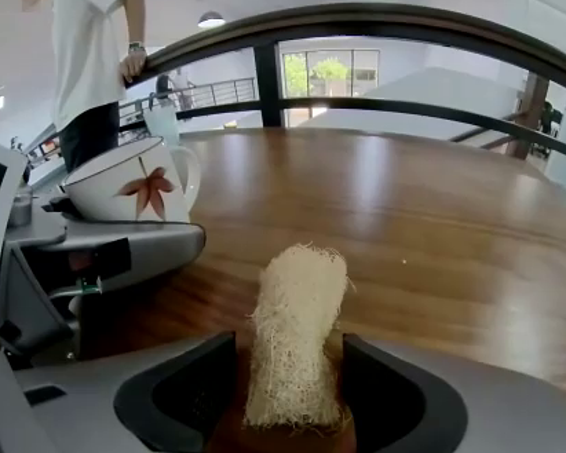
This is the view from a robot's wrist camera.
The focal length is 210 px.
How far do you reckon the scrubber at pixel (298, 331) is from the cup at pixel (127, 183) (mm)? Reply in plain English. Straight-line distance, the scrubber at pixel (298, 331) to the cup at pixel (127, 183): 124 mm.
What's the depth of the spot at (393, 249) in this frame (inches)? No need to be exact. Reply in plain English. The spot at (393, 249) is at a depth of 6 in.
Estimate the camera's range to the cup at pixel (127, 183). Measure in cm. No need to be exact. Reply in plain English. The cup at pixel (127, 183) has a depth from the camera of 11 cm.
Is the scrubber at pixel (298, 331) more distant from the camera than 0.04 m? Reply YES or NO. YES.
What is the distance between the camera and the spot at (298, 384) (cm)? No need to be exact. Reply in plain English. From the viewpoint of this photo, the spot at (298, 384) is 7 cm away.
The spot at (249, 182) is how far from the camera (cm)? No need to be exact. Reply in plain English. The spot at (249, 182) appears at a camera distance of 26 cm.
